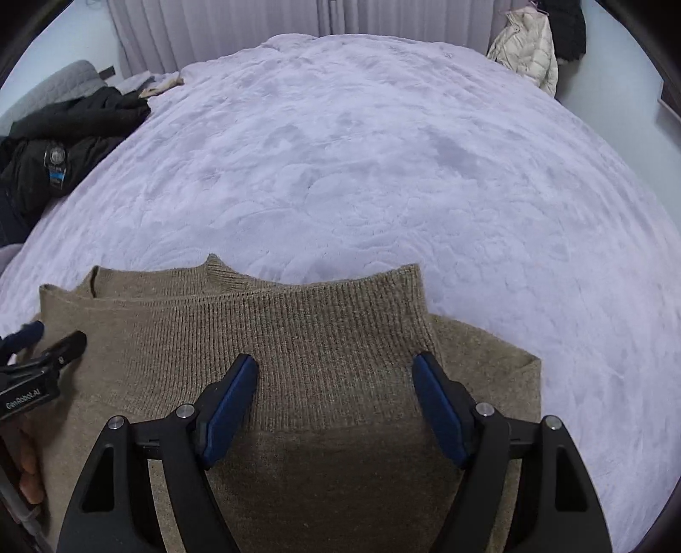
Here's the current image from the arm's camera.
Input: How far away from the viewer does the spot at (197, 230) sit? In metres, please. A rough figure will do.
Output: 0.17 metres
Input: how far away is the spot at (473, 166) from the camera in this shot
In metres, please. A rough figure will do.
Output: 0.17 metres
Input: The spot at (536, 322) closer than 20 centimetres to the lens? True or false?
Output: true
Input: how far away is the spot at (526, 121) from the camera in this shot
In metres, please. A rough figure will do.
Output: 0.24 metres
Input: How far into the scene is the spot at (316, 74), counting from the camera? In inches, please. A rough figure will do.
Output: 14 inches
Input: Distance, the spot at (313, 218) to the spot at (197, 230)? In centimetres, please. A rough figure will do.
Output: 9 centimetres
